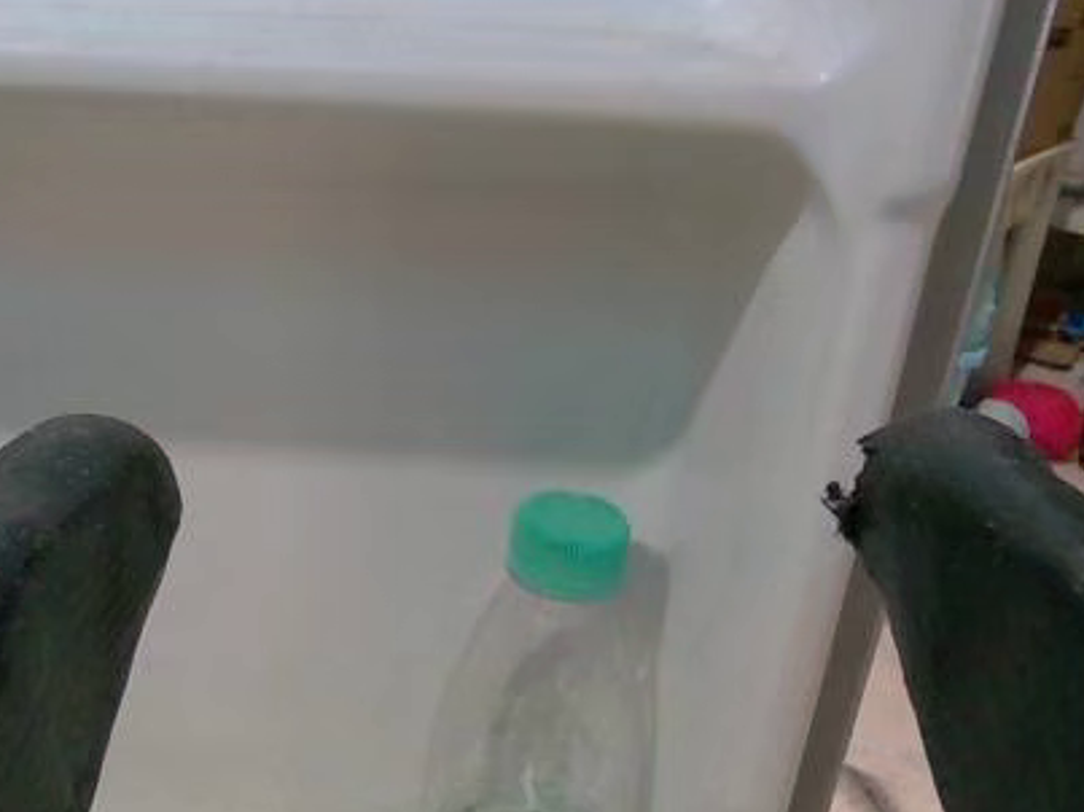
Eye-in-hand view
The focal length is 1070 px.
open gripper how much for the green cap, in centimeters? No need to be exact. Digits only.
3
